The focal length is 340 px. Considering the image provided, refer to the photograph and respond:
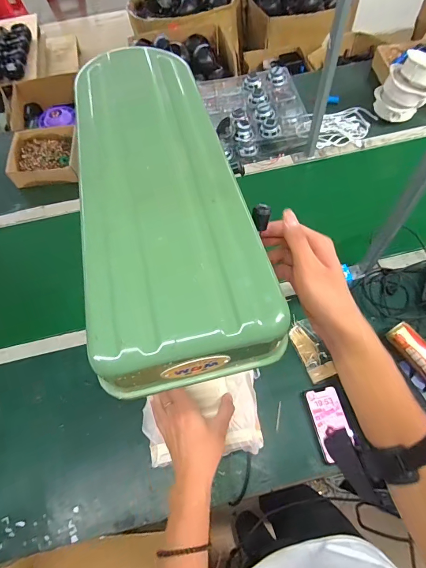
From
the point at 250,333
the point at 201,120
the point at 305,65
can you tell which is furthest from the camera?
the point at 305,65

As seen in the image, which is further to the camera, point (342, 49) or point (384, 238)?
point (342, 49)

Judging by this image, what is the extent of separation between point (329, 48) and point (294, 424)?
877 millimetres

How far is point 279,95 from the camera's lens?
117.9cm

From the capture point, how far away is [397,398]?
331 millimetres

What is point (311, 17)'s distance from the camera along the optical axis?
185.0 centimetres

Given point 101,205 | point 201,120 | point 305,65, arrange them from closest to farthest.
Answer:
point 101,205 < point 201,120 < point 305,65

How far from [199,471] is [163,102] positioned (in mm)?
430

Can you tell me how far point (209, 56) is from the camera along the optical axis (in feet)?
5.17

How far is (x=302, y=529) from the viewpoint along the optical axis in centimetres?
70.6

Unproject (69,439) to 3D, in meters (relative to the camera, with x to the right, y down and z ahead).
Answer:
(-0.310, 0.335, 0.732)

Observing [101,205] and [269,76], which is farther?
[269,76]

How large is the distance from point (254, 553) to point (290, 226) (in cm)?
69.2

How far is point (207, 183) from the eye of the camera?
11.21 inches

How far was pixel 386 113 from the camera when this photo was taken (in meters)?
1.12

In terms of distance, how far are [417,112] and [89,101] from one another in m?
1.22

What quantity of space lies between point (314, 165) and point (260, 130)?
0.29 m

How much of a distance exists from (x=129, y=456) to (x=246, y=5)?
253.6cm

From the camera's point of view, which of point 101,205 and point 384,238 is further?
point 384,238

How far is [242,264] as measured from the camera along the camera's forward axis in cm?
24.1

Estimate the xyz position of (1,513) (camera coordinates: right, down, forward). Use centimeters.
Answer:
(-42.5, 45.9, 68.2)

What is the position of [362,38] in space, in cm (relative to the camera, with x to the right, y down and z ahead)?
(90.5, -149.1, 206.4)

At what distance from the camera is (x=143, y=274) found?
0.788 feet
